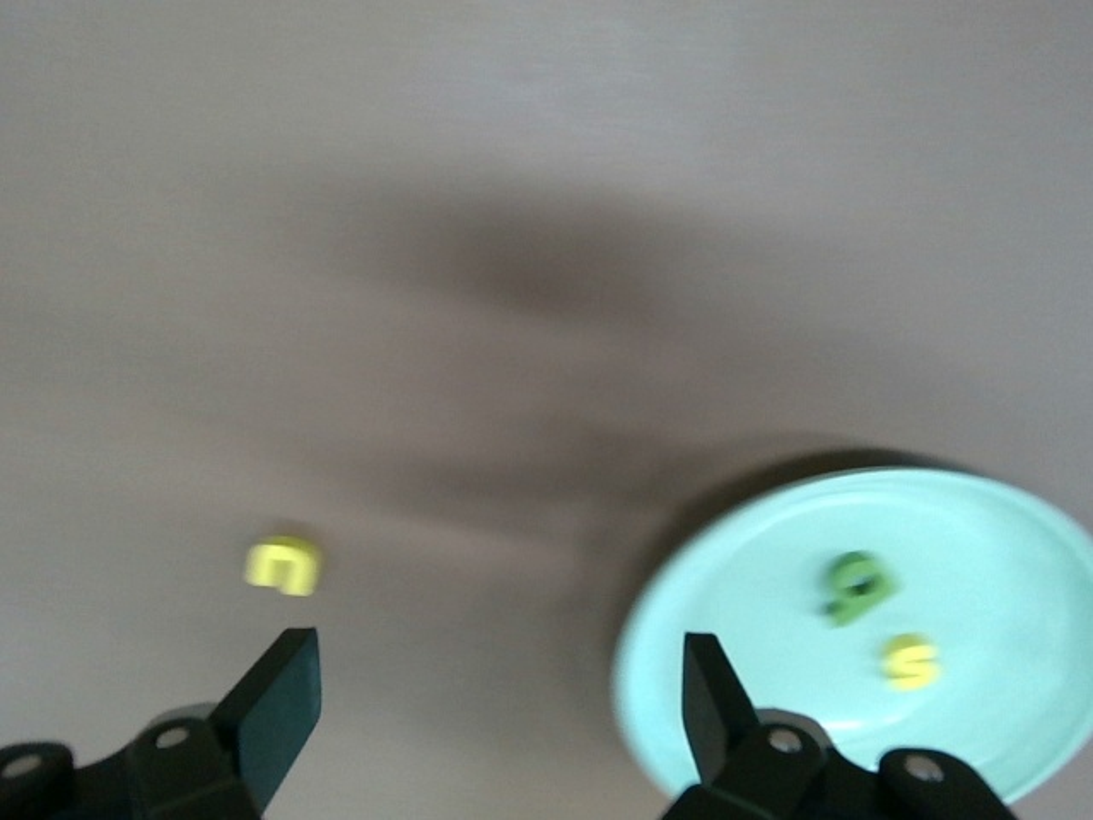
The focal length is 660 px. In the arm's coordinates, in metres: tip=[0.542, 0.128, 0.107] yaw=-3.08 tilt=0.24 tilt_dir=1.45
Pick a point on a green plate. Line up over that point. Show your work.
Green plate: pixel (1006, 547)
Where the gripper would land: (533, 464)
Error right in the picture ≈ 0.192 m
Error up in the picture ≈ -0.032 m
Picture right, in the arm's axes = (cos(yaw), sin(yaw)) = (cos(-3.08), sin(-3.08)) = (-0.998, -0.062)
Picture up, in the arm's axes = (-sin(yaw), cos(yaw)) = (0.062, -0.998)
Move = error right * picture right + error up * picture up = 0.192 * (-0.998, -0.062) + (-0.032) * (0.062, -0.998) = (-0.194, 0.020) m
Target = tip + move = (0.542, 0.128) + (-0.194, 0.020) = (0.348, 0.148) m
Length of the move = sqrt((-0.194)^2 + 0.020^2) = 0.195 m
Lined up before moving (within 0.02 m)? 0.195 >= 0.02, so no
